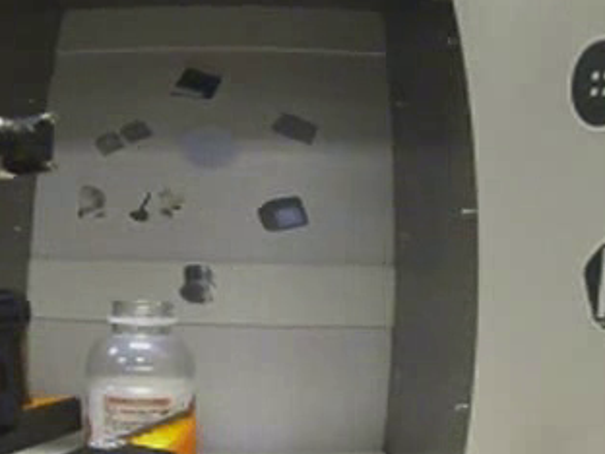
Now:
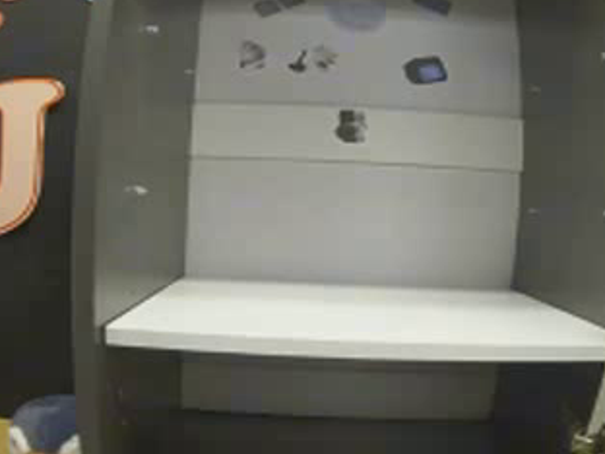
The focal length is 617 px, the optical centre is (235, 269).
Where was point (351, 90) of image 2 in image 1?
[199, 241]
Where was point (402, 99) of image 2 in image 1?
[255, 250]
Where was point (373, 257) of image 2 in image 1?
[224, 423]
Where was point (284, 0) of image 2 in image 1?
[128, 134]
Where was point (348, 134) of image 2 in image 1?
[194, 294]
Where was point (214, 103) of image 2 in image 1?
[50, 259]
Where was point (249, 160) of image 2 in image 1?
[88, 323]
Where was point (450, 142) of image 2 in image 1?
[310, 298]
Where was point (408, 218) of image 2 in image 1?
[261, 380]
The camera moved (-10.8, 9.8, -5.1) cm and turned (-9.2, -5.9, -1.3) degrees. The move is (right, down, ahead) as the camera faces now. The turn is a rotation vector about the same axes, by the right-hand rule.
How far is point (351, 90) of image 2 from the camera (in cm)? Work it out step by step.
Match in image 1: (199, 241)
Lens distortion: too large to triangulate
Estimated depth ≈ 69.0 cm
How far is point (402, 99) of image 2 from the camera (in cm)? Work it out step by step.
Match in image 1: (255, 250)
Lens distortion: too large to triangulate
Estimated depth ≈ 68.2 cm
